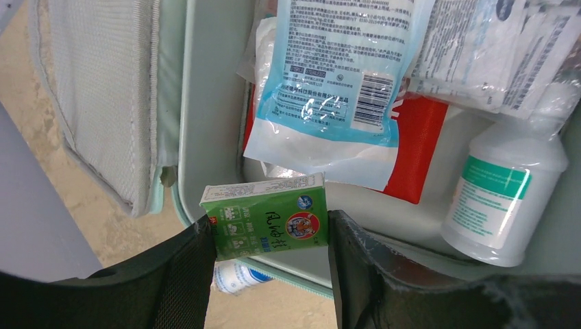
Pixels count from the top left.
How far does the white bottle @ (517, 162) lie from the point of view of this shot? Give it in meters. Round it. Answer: 0.15 m.
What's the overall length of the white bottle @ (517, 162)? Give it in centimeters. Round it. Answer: 8 cm.
